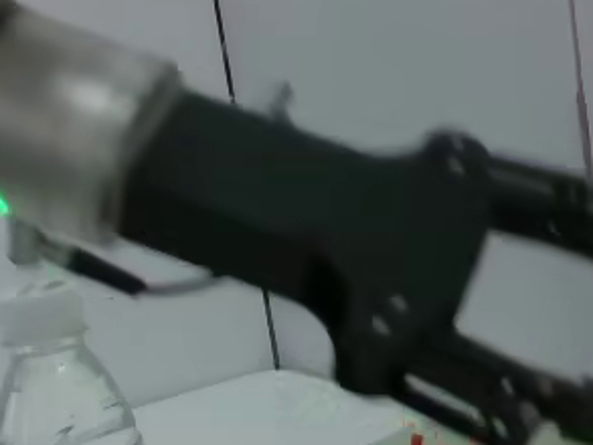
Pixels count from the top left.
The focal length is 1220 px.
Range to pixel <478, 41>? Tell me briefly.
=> I'd say 72.7 centimetres.
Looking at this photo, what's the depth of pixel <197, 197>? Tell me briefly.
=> I'd say 31.9 centimetres.
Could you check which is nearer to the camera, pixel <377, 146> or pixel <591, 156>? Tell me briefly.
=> Pixel <591, 156> is closest.
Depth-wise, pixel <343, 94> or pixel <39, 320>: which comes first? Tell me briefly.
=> I'd say pixel <39, 320>.
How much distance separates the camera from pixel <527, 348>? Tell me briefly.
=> Roughly 74.5 centimetres from the viewpoint.
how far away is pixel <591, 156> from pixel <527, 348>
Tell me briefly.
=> ~14.1 centimetres
